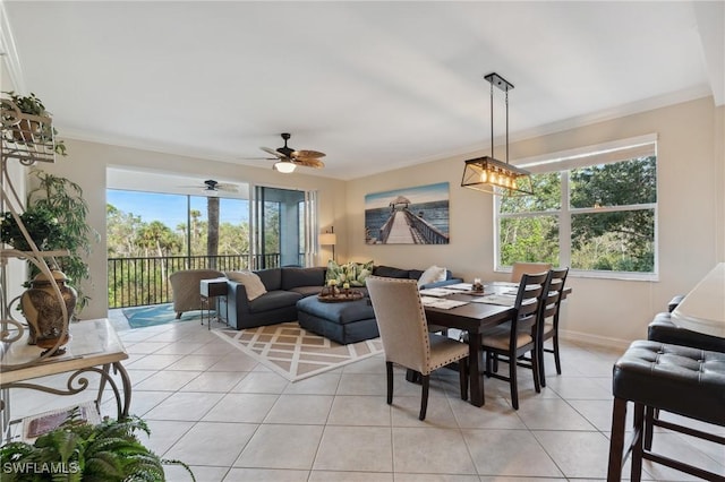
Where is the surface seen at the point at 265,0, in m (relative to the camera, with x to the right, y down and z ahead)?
(-0.58, -1.45, 1.95)

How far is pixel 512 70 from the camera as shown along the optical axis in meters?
2.73

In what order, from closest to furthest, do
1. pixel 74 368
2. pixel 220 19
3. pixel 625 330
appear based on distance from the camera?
pixel 74 368 → pixel 220 19 → pixel 625 330

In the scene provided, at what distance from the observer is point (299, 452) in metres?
1.87

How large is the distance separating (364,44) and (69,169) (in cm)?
428

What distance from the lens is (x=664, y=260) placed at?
10.8 feet

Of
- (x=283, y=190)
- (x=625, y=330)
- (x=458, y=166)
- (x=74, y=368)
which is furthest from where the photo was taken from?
(x=283, y=190)

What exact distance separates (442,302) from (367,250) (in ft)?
13.5

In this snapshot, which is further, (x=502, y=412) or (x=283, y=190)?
(x=283, y=190)

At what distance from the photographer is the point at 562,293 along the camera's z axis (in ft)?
9.36

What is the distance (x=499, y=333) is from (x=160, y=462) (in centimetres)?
234

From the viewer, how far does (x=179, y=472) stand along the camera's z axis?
5.69ft

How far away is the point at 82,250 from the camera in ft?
13.9

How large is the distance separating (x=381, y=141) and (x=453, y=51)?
7.62 feet

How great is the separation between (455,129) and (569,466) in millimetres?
3611

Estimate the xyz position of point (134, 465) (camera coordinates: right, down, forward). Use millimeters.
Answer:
(-589, 580, 833)

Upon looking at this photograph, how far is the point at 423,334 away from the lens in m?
2.16

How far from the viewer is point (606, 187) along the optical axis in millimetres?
3709

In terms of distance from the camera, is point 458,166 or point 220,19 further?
point 458,166

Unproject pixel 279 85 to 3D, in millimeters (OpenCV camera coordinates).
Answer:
(-771, -1443, 2990)

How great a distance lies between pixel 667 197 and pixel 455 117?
90.3 inches

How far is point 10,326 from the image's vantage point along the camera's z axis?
1.79 meters

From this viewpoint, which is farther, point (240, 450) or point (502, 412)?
point (502, 412)
